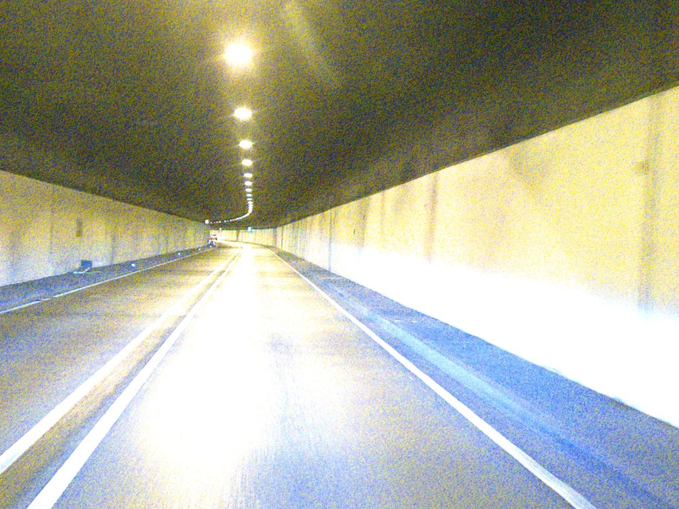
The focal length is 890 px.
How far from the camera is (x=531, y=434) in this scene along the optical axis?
24.6 ft

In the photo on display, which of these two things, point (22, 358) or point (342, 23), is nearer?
point (22, 358)

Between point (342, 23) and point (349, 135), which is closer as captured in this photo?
point (342, 23)

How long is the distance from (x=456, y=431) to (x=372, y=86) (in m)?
13.6

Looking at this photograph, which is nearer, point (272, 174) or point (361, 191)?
point (361, 191)

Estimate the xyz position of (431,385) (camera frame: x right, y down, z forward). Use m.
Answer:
(1.01, 1.38, 9.98)

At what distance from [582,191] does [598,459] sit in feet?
12.5

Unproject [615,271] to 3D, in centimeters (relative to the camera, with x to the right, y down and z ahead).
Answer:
(258, 15, 853)

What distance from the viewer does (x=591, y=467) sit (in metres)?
6.36

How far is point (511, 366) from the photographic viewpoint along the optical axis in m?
10.7

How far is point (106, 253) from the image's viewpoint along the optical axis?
120 ft

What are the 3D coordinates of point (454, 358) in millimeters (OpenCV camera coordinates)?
(1443, 1239, 11334)

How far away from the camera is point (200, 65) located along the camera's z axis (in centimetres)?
1796

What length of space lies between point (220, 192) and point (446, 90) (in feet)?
171

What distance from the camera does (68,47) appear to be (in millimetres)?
16357

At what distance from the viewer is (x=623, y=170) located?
8.41 meters

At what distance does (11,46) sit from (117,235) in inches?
934

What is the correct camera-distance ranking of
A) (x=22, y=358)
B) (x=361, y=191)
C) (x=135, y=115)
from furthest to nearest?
(x=361, y=191)
(x=135, y=115)
(x=22, y=358)

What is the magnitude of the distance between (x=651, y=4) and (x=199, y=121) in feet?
64.9

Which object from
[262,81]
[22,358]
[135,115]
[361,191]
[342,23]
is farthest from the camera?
[361,191]

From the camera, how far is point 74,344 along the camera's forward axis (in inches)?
500

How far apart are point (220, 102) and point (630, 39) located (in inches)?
617

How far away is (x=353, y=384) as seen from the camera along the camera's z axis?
32.7 ft
